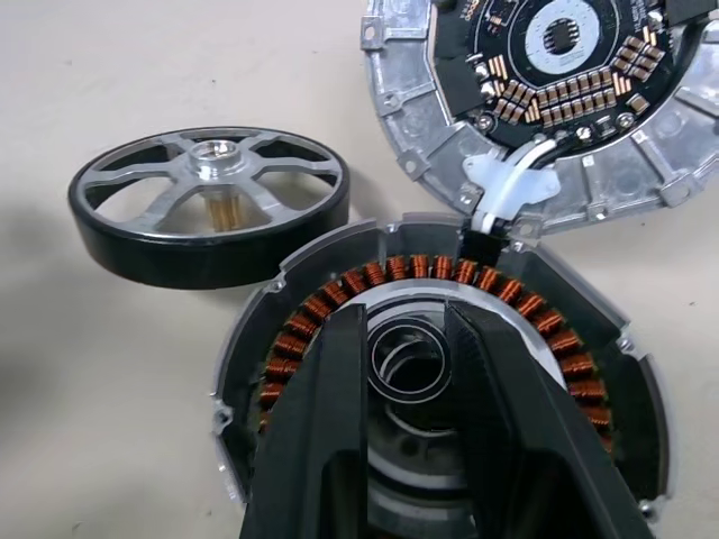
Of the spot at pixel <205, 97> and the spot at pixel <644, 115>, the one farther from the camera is the spot at pixel <205, 97>.
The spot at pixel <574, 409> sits 63 mm from the camera.
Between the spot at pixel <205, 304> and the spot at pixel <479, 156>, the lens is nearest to the spot at pixel <479, 156>.
